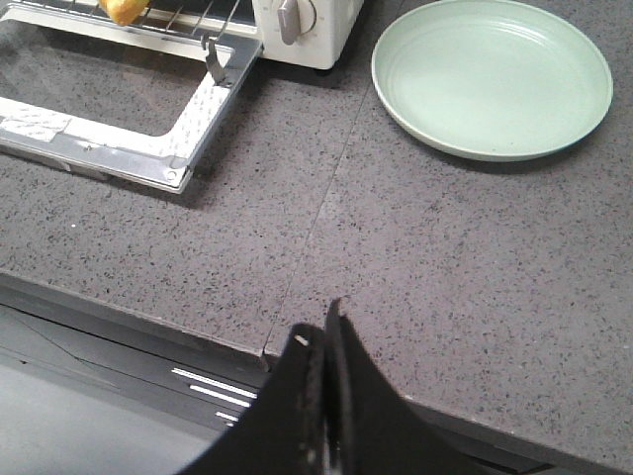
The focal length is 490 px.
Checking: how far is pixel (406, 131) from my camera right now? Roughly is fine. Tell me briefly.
The distance between the lens and pixel (406, 131) is 0.42 m.
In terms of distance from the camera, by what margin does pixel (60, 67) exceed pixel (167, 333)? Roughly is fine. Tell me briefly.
With pixel (167, 333) set to zero depth, pixel (60, 67) sits at 0.13 m.
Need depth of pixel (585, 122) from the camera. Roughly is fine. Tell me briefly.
From the lens, pixel (585, 122) is about 0.39 m away.
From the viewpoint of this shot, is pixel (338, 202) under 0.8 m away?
Yes.
